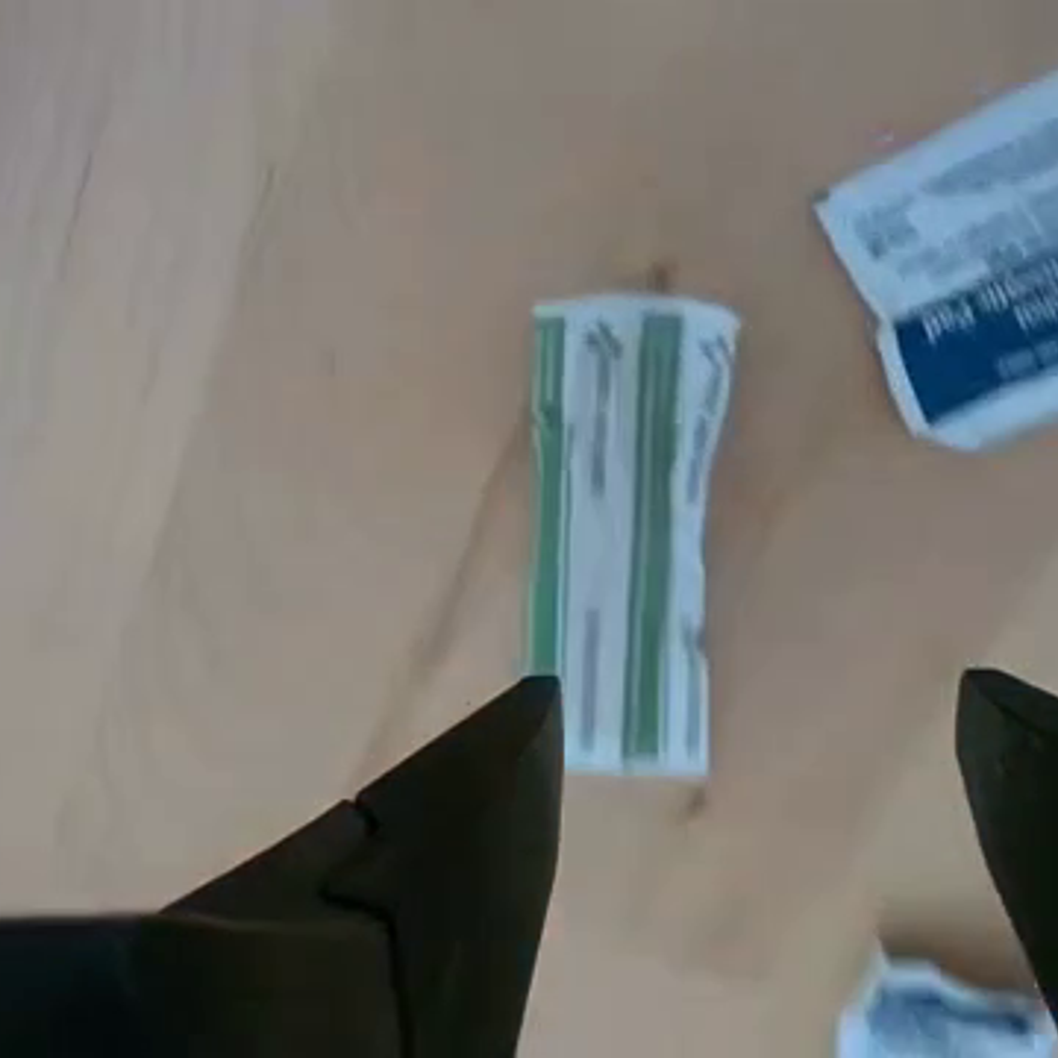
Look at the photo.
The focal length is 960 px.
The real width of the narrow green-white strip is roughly 1.1 inches.
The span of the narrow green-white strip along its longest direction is 3.5 inches.
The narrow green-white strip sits 6.5 inches from the camera.
